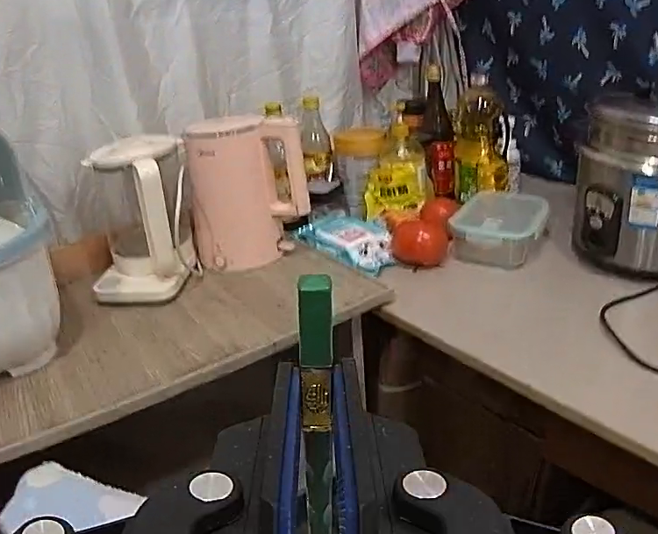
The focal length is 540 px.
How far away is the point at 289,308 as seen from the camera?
0.753 meters

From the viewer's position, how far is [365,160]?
100.1 cm

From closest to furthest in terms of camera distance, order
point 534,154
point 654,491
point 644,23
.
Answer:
point 654,491 < point 644,23 < point 534,154

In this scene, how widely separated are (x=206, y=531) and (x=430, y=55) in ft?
4.062

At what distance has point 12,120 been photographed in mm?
738

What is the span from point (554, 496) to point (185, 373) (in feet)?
2.123

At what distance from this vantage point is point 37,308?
607mm

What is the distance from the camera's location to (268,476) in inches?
3.30

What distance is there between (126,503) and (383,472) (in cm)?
49.8

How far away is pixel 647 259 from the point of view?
29.03 inches

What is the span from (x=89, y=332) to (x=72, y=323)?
49 mm

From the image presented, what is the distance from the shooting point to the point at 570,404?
0.554m

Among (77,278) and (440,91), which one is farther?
(440,91)

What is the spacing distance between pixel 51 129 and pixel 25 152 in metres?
0.057

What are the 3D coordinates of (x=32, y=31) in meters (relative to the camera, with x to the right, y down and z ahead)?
(-0.464, -0.365, 0.702)

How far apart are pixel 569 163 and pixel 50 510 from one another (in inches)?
47.37

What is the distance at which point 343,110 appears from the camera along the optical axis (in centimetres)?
111.5

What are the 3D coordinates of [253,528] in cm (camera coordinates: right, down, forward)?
(-1.1, 3.9, 7.3)

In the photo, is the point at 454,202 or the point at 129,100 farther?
the point at 454,202

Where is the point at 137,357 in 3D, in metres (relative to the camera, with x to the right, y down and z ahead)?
(-0.245, 0.117, 0.662)

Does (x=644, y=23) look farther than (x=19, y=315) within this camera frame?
Yes

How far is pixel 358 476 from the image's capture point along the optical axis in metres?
0.081

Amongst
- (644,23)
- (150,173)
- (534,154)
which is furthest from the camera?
(534,154)
